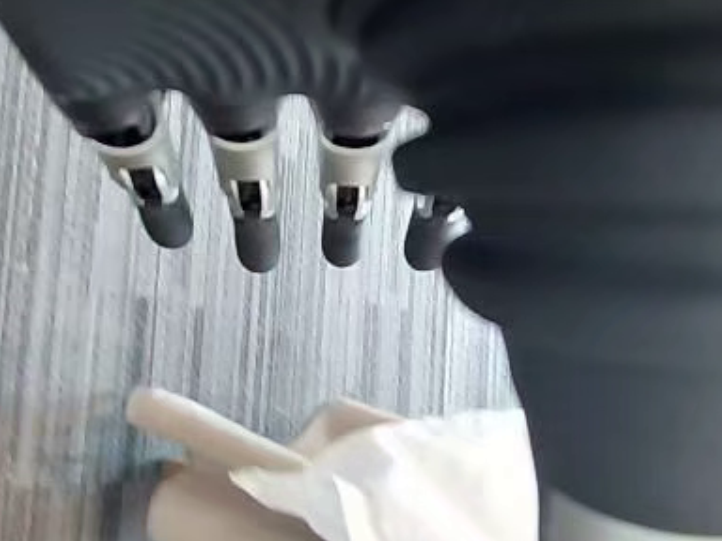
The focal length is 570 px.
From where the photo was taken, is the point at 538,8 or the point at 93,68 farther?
the point at 93,68

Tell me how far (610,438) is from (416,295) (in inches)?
32.01

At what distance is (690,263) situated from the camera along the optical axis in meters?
0.053

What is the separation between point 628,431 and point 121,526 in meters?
0.639

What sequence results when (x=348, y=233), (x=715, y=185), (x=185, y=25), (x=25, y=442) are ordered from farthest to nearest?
(x=25, y=442) → (x=348, y=233) → (x=185, y=25) → (x=715, y=185)

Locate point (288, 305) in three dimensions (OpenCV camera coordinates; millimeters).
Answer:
(-97, 48, 744)

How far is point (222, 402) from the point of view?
2.156 feet

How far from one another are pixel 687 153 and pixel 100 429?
24.61 inches

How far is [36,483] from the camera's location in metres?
0.526

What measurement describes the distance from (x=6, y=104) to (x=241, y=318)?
330mm

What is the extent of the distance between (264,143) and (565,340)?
0.309 ft

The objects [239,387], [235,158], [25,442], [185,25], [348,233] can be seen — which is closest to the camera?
[185,25]

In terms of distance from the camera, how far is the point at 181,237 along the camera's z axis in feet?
0.578

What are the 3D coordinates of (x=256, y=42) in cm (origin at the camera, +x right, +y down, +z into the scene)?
(-1.4, -2.9, 7.6)

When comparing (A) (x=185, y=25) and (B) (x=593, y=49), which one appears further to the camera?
(A) (x=185, y=25)

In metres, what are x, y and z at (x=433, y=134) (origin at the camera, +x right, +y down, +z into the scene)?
(0.008, -0.015, 0.065)

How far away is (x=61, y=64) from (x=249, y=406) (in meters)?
0.633

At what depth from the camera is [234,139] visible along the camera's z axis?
12.8 centimetres

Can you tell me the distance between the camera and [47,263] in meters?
0.554

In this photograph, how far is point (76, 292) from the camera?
570mm

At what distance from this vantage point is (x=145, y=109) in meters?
0.110

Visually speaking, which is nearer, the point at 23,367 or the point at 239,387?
the point at 23,367

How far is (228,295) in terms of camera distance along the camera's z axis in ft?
2.252
